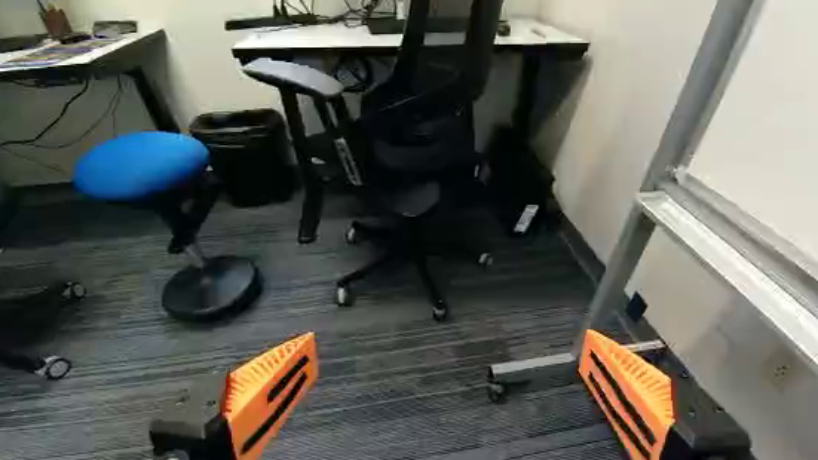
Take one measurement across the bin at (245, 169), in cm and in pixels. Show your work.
Physical size ~ 45.1 cm
Opposite edges: (233, 112), (253, 206)
Size in pixels = sqrt((253 - 233)**2 + (206 - 112)**2) = 96 px
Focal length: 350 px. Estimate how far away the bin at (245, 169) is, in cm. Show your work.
Depth = focal length * physical size / size in pixels = 350 * 45.1 / 96 = 164.4 cm
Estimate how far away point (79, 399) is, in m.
1.026
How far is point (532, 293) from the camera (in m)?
1.389
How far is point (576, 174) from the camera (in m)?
1.524
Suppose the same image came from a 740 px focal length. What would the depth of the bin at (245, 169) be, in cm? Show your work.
Depth = focal length * physical size / size in pixels = 740 * 45.1 / 96 = 347.6 cm
